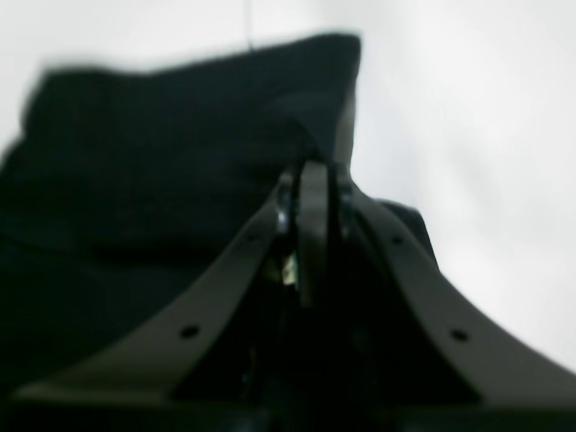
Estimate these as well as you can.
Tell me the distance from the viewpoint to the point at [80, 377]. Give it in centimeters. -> The point at [80, 377] sits about 5.1 cm away.
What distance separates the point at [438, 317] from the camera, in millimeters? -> The camera is 59 mm from the point at [438, 317].
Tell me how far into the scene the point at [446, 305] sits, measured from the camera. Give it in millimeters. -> Roughly 61 mm.
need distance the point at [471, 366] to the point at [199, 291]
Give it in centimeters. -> The distance is about 5.3 cm.
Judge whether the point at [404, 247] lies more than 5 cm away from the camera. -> Yes.
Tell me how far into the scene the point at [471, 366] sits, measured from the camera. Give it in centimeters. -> That's 4.8 cm.
